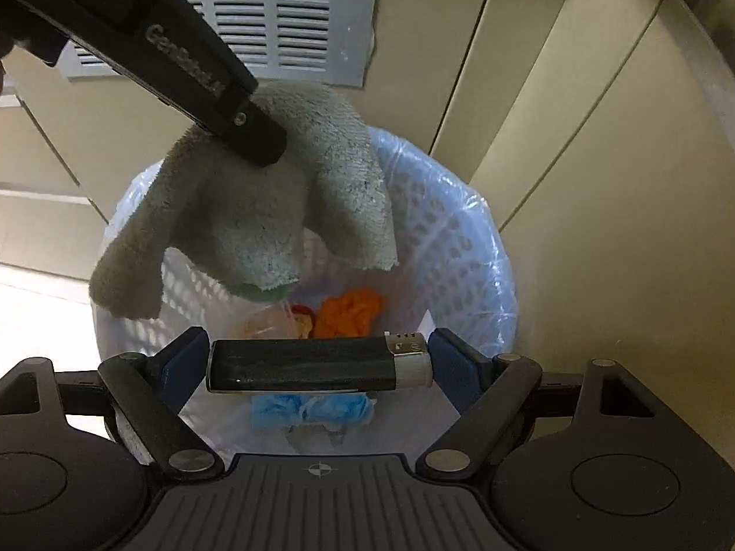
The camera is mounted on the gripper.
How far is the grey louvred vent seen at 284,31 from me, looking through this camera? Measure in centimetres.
approx. 23.4 cm
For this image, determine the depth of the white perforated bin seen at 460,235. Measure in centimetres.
approx. 25.6 cm
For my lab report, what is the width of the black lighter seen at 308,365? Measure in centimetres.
approx. 1.6 cm
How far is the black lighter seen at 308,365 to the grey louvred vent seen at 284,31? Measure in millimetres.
approx. 190 mm
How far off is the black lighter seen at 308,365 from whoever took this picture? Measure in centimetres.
approx. 12.1 cm
